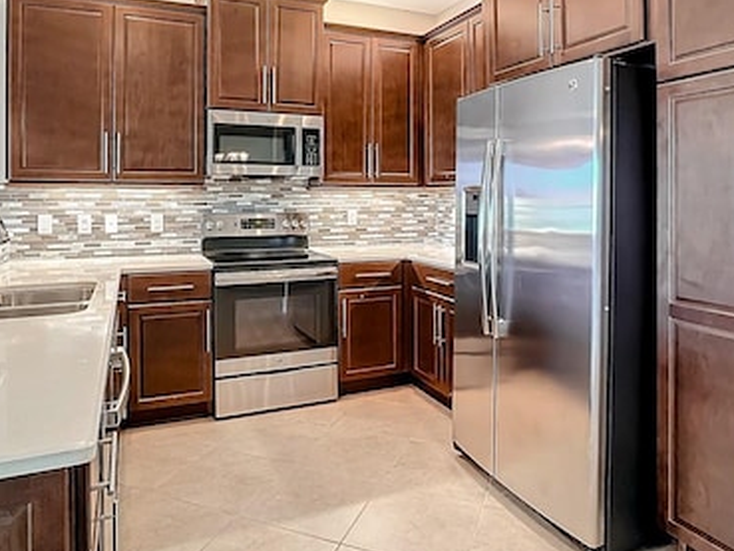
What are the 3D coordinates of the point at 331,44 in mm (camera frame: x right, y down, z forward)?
(-250, -1612, 3613)

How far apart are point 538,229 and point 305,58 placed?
206 centimetres

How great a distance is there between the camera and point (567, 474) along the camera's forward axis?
7.09 ft

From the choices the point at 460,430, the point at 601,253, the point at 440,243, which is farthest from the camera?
the point at 440,243

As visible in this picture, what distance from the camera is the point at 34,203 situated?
323 centimetres

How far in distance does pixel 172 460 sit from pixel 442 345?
1.61m

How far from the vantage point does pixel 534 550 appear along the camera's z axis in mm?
2210

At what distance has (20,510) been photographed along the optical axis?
0.97 m

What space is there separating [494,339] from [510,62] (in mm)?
1284

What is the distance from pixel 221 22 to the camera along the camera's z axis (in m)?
3.17

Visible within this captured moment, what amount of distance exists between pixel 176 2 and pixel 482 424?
2947mm

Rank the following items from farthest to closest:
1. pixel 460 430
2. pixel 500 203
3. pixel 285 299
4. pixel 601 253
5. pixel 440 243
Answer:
pixel 440 243 → pixel 285 299 → pixel 460 430 → pixel 500 203 → pixel 601 253

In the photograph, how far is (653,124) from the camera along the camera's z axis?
200cm

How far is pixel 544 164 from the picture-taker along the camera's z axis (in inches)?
83.6

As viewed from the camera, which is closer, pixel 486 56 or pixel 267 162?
pixel 486 56

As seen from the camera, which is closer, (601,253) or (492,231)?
(601,253)

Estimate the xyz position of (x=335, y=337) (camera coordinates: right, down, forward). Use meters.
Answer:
(-0.21, 0.37, 3.58)

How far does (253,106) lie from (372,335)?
66.0 inches

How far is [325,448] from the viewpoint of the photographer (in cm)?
300

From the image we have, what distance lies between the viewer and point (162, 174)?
3.27m

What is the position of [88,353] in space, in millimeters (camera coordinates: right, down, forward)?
(-739, 195, 1490)

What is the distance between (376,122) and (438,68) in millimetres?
581
